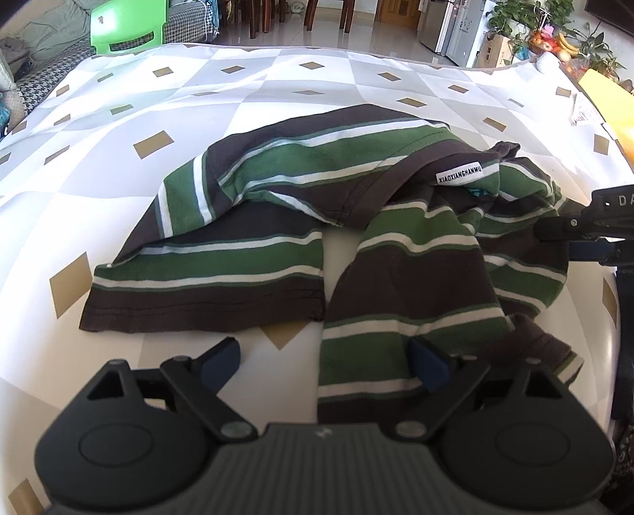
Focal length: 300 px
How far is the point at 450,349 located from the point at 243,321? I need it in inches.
4.6 inches
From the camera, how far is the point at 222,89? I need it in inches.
16.5 inches
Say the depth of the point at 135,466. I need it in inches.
1.6 inches
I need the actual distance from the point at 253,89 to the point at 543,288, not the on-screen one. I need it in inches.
19.2 inches
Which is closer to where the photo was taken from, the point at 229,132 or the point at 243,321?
The point at 243,321
